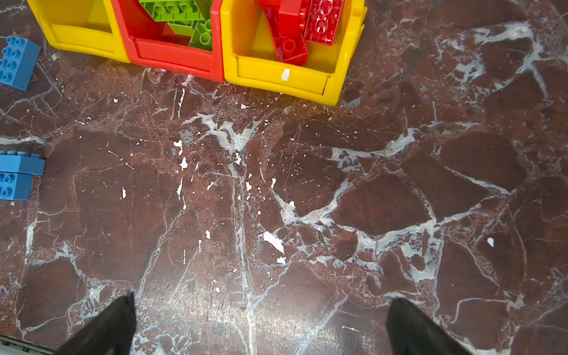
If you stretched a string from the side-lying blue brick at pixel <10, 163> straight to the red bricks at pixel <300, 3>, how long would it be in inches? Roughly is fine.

15 inches

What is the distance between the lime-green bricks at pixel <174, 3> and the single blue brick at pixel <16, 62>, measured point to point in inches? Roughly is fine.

10 inches

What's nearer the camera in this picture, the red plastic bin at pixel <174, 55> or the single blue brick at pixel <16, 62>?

The red plastic bin

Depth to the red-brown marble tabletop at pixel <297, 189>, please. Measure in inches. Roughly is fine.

11 inches

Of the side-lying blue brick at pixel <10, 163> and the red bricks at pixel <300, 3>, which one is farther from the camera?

The side-lying blue brick

